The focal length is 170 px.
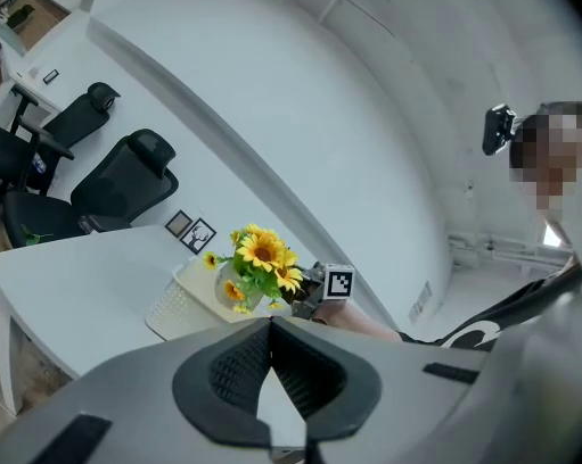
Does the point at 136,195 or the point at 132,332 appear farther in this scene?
the point at 136,195

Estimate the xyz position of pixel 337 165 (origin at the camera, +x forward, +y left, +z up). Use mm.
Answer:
(1190, -340, 478)

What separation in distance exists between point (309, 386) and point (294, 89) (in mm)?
1428

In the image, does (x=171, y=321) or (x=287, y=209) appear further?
(x=287, y=209)

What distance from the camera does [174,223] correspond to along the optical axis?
90.9 centimetres

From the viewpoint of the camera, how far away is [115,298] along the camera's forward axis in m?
0.24

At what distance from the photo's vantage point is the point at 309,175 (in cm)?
110.2

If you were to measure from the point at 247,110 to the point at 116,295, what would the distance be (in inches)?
43.50

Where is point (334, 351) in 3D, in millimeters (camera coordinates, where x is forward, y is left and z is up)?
(68, -21, -54)

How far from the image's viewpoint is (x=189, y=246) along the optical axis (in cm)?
95.2

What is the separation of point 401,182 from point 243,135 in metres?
1.47

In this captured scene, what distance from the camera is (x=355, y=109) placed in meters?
1.23

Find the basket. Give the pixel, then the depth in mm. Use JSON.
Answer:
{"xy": [175, 304], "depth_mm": 277}

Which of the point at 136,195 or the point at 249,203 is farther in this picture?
the point at 249,203

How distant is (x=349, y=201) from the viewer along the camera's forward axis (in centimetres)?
125.2

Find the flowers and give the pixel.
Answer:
(263, 255)

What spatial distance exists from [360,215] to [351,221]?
10.5 cm

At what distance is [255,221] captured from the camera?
44.54 inches

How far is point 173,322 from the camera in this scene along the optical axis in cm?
27.5
